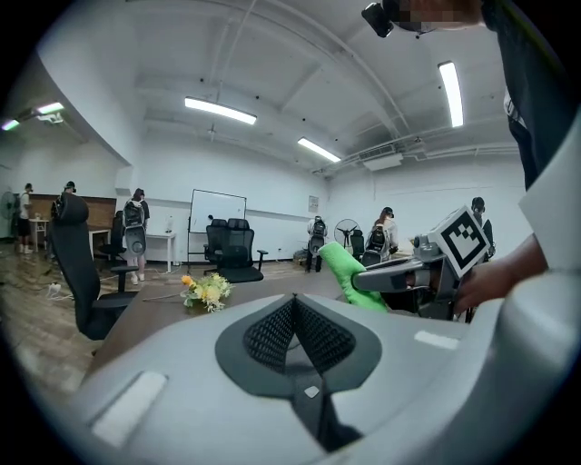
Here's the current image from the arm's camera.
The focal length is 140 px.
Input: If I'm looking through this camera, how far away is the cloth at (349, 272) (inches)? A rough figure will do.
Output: Somewhere near 8 in.
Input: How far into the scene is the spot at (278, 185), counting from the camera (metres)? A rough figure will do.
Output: About 3.81 m.
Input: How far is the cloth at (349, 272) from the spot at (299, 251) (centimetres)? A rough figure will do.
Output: roughly 424 cm
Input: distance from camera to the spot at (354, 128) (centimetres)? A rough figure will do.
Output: Depth: 253 cm.
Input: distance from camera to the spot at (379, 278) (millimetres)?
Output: Maybe 159 mm.
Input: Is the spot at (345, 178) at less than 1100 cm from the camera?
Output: yep
